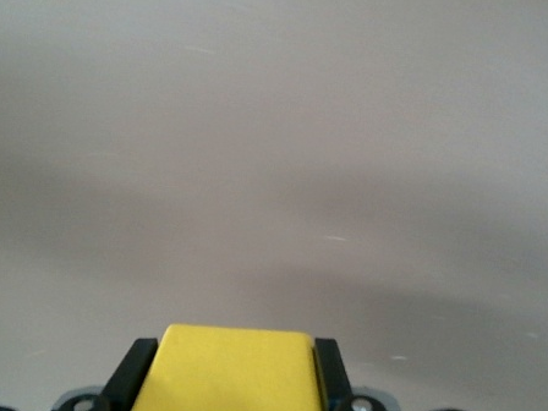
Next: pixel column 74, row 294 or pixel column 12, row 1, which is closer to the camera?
pixel column 12, row 1

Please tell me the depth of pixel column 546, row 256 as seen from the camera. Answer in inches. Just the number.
12.4

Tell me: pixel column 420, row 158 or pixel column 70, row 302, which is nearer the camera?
pixel column 420, row 158

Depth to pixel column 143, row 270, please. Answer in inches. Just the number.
13.4

